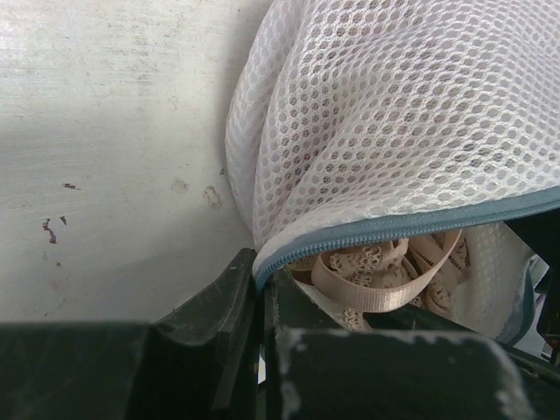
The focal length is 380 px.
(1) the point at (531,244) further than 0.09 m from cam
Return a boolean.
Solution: true
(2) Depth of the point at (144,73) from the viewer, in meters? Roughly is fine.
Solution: 0.13 m
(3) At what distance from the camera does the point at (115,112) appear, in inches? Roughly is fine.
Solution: 5 in
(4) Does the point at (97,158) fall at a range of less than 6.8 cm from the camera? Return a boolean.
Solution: false
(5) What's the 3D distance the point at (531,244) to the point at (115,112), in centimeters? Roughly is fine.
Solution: 18 cm
